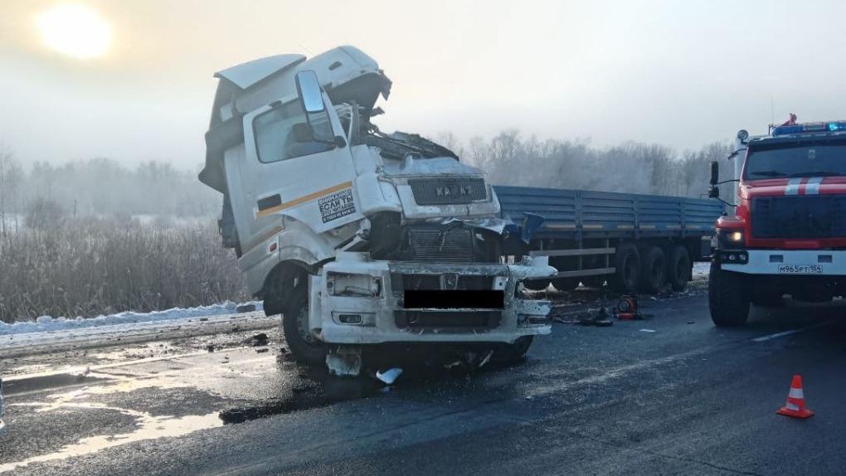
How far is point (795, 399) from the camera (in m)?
5.277
